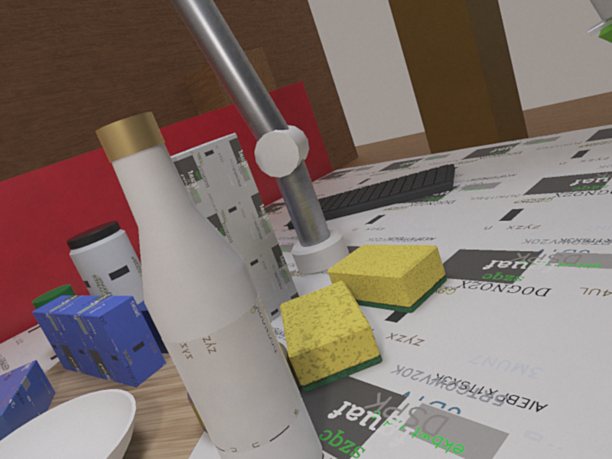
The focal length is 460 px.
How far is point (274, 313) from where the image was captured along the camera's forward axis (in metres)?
0.507

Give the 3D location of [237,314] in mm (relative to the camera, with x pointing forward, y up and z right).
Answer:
(246, -46, -37)

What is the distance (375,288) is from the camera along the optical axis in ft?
1.437

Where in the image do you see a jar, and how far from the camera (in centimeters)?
[107, 262], 66.4 centimeters

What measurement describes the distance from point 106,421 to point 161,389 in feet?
0.207

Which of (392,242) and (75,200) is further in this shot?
(75,200)

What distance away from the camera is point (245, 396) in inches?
9.90

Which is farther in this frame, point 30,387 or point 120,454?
point 30,387

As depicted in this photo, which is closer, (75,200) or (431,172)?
(431,172)

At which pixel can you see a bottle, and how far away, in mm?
(207, 307), 238 mm

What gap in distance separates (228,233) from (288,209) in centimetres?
13.7

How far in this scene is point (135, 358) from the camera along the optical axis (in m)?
0.472

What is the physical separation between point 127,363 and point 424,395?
11.97 inches

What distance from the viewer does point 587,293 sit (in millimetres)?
356

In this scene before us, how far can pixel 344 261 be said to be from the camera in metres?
0.490

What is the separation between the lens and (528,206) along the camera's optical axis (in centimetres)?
56.3

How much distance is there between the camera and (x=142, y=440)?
37.8 cm

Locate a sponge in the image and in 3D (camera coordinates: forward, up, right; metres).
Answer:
(391,275), at (0.417, -0.042, 0.078)

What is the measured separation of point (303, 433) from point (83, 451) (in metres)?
0.225

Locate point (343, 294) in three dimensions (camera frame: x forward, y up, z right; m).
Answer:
(0.420, -0.060, 0.035)
